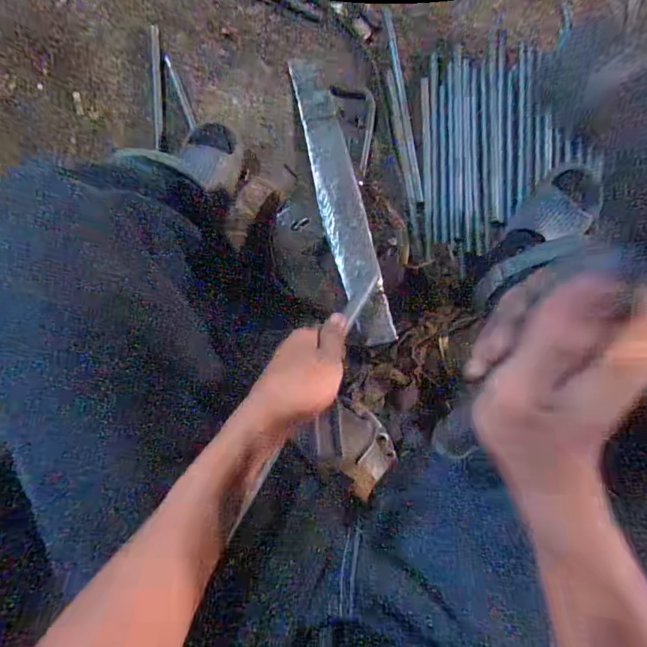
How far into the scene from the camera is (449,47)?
755 millimetres

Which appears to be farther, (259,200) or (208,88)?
(208,88)

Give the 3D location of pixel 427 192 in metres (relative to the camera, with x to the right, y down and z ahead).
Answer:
(0.188, -0.237, 0.771)

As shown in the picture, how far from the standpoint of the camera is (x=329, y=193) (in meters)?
0.439

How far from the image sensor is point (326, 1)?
0.754 m

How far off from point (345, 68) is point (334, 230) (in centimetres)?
49.3

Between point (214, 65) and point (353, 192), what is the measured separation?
493mm

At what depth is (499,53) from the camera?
2.405 feet

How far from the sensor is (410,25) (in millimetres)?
758

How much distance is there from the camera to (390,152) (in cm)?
77.4

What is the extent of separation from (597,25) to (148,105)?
28.39 inches

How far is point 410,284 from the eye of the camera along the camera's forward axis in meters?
0.622

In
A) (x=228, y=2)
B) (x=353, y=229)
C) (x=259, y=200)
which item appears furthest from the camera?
(x=228, y=2)

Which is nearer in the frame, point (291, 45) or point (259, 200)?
point (259, 200)

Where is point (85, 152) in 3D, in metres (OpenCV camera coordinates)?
(-0.271, -0.194, 0.488)

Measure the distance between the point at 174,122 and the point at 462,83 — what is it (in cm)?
51.5

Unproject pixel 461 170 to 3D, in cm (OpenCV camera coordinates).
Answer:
(25.1, -27.8, 77.5)

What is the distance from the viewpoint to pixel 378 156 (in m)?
0.774

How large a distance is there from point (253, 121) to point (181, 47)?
0.540 feet

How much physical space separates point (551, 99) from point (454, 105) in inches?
6.18

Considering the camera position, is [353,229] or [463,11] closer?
[353,229]

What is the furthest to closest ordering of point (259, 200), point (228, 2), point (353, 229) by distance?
point (228, 2), point (259, 200), point (353, 229)

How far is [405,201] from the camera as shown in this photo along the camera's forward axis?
769 mm
